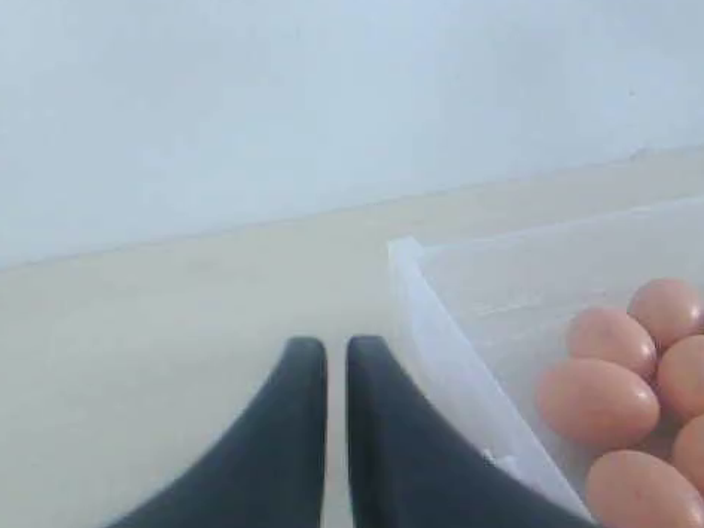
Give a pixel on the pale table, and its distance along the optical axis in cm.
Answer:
[90, 387], 45.2 cm

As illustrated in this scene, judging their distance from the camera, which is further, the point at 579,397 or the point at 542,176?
the point at 542,176

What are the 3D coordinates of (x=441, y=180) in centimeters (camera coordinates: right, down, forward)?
(7.9, -7.4, 64.3)

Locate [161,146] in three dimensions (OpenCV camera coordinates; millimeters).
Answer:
(-151, -93, 575)

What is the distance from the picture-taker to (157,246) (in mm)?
619

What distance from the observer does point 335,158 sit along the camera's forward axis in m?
0.612

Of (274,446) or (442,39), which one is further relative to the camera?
(442,39)

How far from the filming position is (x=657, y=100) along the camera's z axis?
651 mm

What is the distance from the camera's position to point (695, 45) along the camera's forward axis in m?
0.633

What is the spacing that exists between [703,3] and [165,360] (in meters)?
0.521

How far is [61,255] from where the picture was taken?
1.978ft

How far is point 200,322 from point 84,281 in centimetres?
13.2

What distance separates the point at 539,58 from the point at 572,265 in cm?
23.9

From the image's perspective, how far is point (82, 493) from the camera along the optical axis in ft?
1.229

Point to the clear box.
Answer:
(454, 344)

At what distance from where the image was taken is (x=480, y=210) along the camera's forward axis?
607 millimetres

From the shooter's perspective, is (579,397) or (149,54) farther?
(149,54)

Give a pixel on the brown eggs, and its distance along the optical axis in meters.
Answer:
(599,403), 0.341 meters

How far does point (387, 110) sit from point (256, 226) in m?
0.149

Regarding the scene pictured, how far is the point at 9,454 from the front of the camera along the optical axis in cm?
40.6
